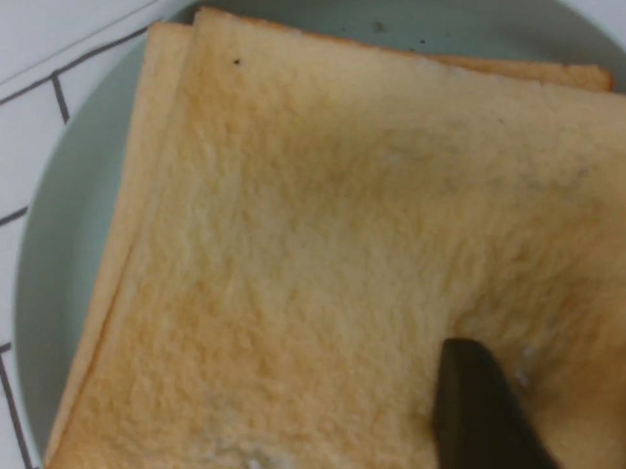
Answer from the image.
Checking: how far is the point at x=167, y=220 from my camera right now, in centimetres?
11.8 centimetres
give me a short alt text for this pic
toasted bread slices on a pale plate
Checking: how far is the point at x=98, y=401 from my camera right now, in centimetres?
11.7 centimetres
From where the camera stands, is the point at x=66, y=296 or the point at x=201, y=68 closer?
the point at x=201, y=68
Guess how far the top slice at x=360, y=227 is from the lens. I need it in centimetres.
11.8 centimetres
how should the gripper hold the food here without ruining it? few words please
gently, with a light squeeze
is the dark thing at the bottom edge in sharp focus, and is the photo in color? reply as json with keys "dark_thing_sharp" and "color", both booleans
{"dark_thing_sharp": false, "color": true}
